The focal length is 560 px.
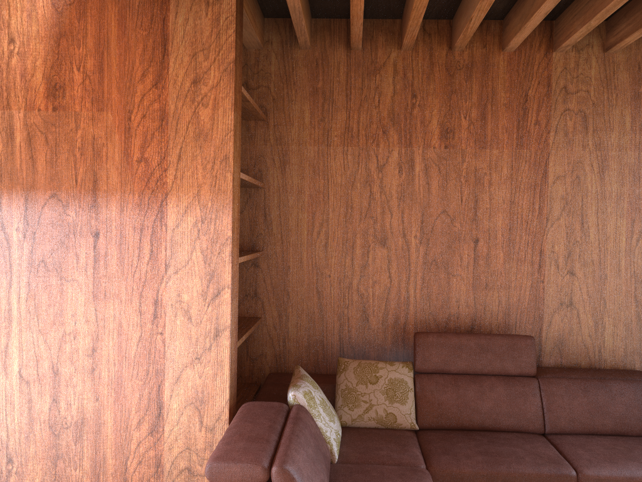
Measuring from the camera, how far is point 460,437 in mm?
2654

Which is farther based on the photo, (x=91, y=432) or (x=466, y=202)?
(x=466, y=202)

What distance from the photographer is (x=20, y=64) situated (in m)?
2.33

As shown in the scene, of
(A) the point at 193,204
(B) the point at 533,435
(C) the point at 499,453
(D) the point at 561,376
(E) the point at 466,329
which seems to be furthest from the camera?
(E) the point at 466,329

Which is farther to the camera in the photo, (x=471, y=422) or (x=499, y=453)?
(x=471, y=422)

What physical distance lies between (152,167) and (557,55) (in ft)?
7.37

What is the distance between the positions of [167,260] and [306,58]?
4.81 feet

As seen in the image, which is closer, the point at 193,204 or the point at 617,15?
the point at 193,204

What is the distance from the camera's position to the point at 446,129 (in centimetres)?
310

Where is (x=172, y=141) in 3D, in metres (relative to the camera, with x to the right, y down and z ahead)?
(-0.66, -0.43, 2.31)

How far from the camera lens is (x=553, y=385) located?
2.83 metres

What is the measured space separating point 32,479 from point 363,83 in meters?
2.50

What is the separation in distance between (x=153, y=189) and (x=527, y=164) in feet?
6.55

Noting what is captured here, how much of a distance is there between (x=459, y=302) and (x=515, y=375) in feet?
1.60

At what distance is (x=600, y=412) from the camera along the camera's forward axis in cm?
275

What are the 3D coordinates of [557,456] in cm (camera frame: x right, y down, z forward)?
(101, 94, 247)

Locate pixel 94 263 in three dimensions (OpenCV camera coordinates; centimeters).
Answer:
(-99, 8, 234)

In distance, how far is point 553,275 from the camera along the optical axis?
3100 millimetres

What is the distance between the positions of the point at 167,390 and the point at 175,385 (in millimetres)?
38

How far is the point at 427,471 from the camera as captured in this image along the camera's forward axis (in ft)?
7.63

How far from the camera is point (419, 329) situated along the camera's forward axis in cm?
314

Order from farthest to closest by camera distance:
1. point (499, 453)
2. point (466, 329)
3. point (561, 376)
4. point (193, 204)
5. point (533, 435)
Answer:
point (466, 329) > point (561, 376) > point (533, 435) > point (499, 453) > point (193, 204)

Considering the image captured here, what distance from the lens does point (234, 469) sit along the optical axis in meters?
1.77
